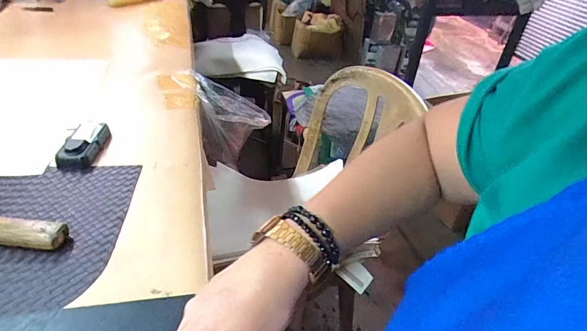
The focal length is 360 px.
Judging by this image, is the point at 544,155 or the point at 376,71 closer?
the point at 544,155

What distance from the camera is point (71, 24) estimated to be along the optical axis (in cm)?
121.0

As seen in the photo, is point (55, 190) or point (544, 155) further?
point (55, 190)

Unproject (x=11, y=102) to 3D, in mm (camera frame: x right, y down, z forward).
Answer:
(-653, -147, 836)

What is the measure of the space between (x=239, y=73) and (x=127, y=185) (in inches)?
45.60

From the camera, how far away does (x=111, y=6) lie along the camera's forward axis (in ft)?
3.81

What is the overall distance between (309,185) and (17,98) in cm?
78.4

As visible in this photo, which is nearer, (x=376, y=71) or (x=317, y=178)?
(x=376, y=71)

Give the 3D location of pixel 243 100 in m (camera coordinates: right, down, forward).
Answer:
(-0.124, -0.158, 0.888)

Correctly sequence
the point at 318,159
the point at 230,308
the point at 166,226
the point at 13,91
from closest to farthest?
the point at 230,308, the point at 166,226, the point at 13,91, the point at 318,159

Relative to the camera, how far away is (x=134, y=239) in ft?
1.48

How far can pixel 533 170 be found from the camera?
0.604 ft

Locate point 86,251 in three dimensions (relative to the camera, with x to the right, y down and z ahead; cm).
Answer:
(-24.8, 10.3, 43.3)

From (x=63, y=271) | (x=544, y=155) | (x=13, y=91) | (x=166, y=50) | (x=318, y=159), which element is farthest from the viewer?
(x=318, y=159)

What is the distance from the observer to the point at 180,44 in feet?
3.25

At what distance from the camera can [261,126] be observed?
860mm

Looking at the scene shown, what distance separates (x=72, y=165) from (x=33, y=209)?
89mm

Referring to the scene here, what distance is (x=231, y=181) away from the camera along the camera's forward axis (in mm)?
1070

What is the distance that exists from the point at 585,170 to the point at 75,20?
143.1 centimetres

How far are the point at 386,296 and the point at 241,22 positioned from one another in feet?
5.58

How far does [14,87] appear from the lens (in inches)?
32.68

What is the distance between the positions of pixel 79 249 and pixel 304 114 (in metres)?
0.80

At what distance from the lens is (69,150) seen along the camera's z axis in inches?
21.69
